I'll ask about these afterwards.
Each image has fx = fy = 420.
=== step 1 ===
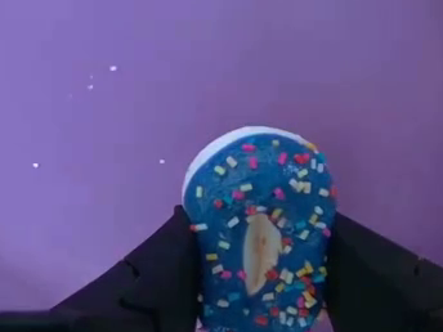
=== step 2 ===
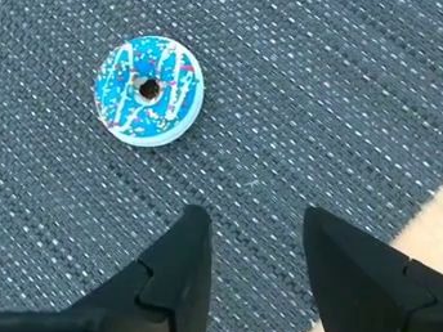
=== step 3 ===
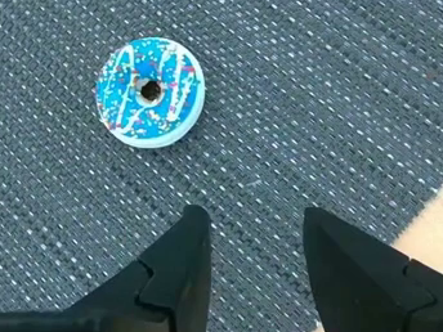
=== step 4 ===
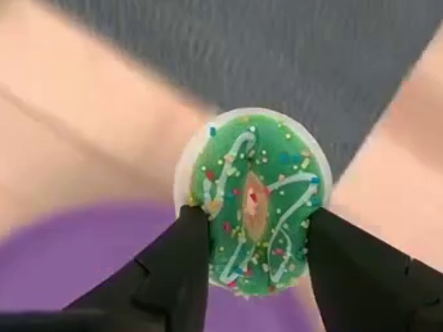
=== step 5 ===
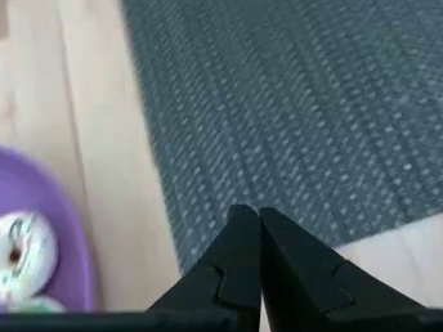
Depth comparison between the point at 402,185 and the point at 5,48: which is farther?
The point at 5,48.
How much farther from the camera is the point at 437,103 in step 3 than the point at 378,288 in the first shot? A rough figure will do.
0.10 m.
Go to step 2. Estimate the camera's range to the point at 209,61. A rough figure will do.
0.19 m.
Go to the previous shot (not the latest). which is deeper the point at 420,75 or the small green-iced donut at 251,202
The point at 420,75.
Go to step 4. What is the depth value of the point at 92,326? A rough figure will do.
0.04 m.
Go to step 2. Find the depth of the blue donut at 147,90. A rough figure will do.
0.18 m.
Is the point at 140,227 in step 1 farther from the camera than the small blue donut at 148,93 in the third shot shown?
No.
